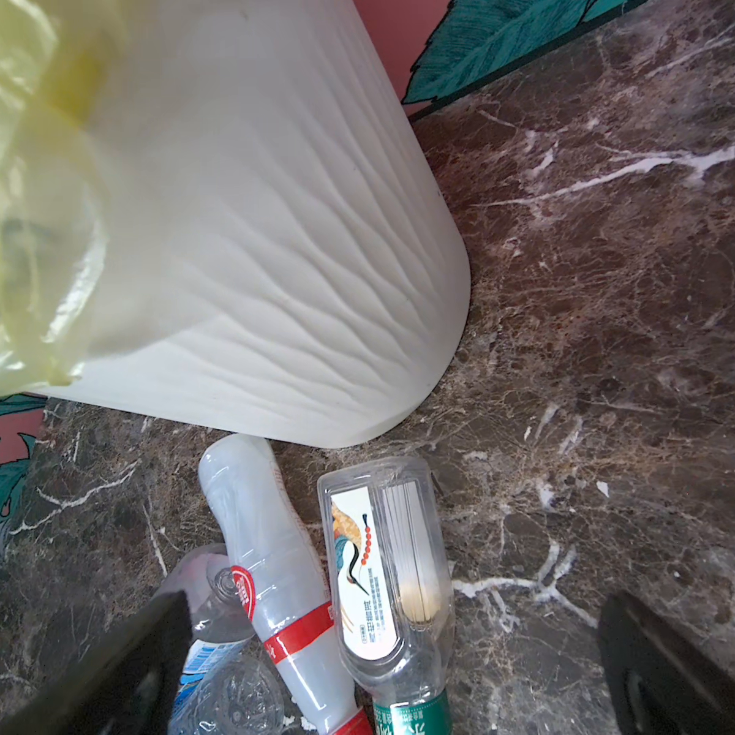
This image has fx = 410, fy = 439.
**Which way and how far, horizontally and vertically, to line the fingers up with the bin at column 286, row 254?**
left 1.6 inches; up 2.2 inches

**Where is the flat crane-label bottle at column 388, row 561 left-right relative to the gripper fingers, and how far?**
left 0.1 inches

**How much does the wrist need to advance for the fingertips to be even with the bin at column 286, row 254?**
about 3.8 inches

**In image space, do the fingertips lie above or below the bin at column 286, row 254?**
below

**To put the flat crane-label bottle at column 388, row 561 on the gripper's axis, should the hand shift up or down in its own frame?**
down

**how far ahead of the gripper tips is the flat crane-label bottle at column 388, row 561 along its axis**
about 3.4 inches

